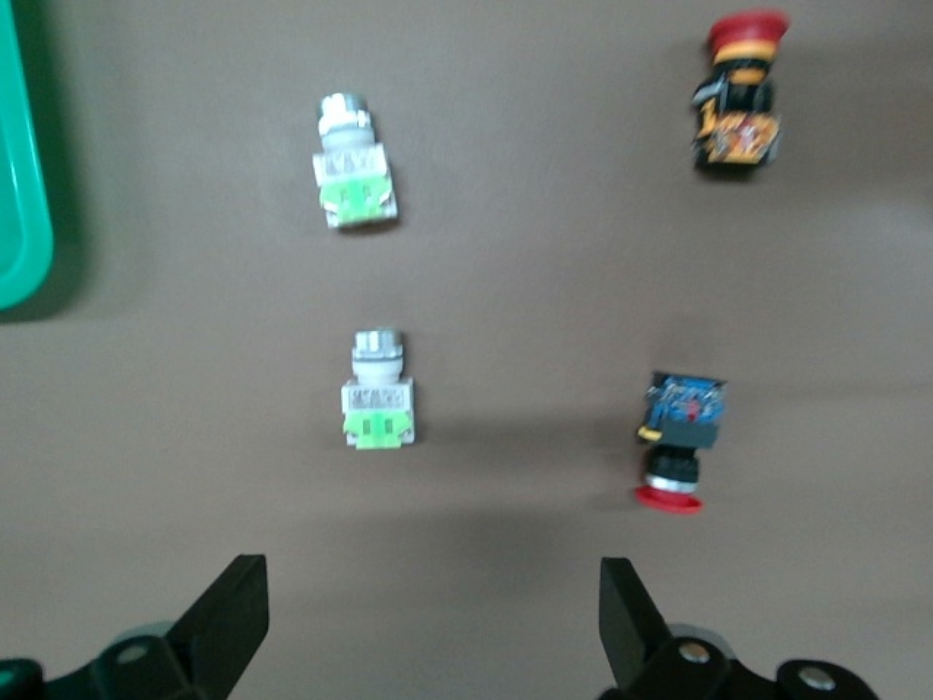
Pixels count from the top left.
<question>What is the lateral distance, with direction, from the gripper tips to the green buttons at (381, 391) in centimetres? A rough figure will do. Just the number. Count right as positive.</question>
<answer>-4</answer>
